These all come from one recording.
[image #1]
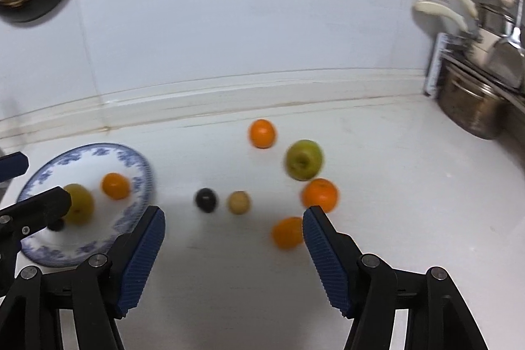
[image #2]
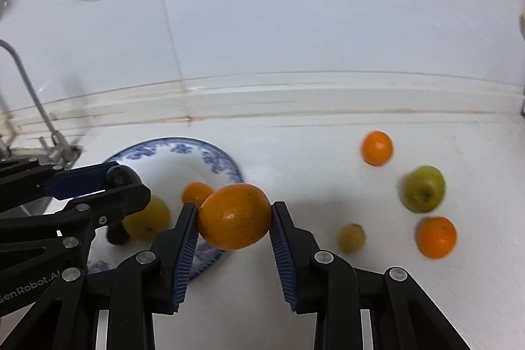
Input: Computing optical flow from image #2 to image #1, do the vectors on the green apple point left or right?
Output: left
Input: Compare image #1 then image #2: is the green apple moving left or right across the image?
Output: right
